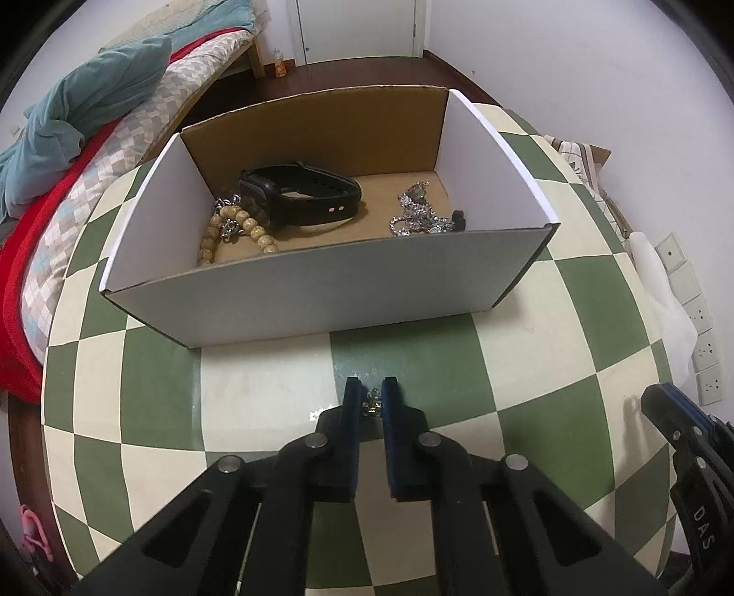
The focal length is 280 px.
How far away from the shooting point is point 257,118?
132 millimetres

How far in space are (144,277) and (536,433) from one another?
21.0 cm

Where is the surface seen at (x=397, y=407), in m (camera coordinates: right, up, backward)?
(0.010, -0.036, -0.100)

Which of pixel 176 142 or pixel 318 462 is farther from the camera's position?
pixel 176 142

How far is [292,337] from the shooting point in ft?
0.466

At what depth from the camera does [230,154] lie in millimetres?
149

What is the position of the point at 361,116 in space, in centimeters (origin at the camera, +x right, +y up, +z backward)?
(-0.5, 12.1, -14.4)

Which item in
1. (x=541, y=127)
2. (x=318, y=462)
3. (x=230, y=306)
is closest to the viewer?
(x=318, y=462)

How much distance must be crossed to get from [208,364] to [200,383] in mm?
12

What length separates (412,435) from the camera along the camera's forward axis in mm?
85

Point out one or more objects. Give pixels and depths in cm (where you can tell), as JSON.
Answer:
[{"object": "white cardboard box", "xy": [321, 289], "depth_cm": 10.1}, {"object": "small metal earring", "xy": [372, 406], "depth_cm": 12.7}, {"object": "silver chain", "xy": [420, 216]}, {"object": "black watch", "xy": [301, 195]}, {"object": "wooden bead bracelet", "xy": [239, 232]}]

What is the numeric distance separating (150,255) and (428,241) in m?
0.129

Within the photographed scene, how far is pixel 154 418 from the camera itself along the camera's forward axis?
122mm

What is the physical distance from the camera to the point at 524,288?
152 millimetres

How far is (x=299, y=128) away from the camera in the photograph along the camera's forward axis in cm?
14.6

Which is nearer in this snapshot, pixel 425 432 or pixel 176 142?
pixel 425 432

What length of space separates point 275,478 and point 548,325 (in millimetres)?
157

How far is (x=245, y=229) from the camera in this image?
0.158 metres
